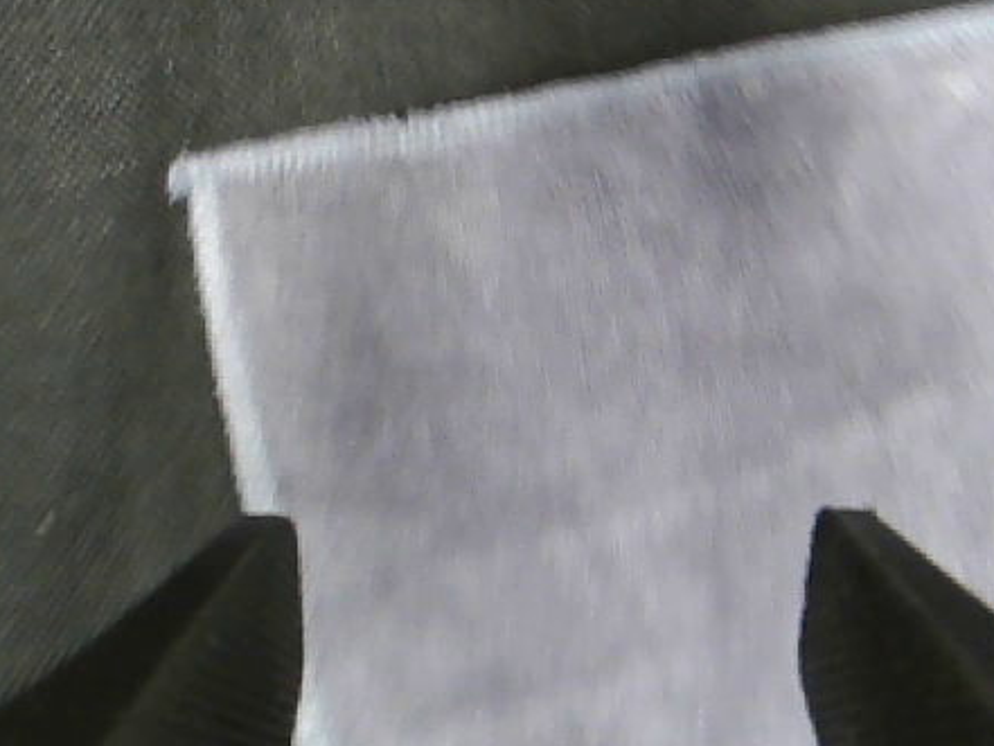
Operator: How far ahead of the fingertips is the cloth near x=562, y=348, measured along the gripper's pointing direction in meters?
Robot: Ignoring sideways offset, the cloth near x=562, y=348 is ahead of the fingertips along the gripper's pointing direction by 0.085 m.
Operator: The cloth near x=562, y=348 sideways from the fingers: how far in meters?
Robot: Compared with the fingertips, the cloth near x=562, y=348 sits off to the side by 0.003 m to the right.
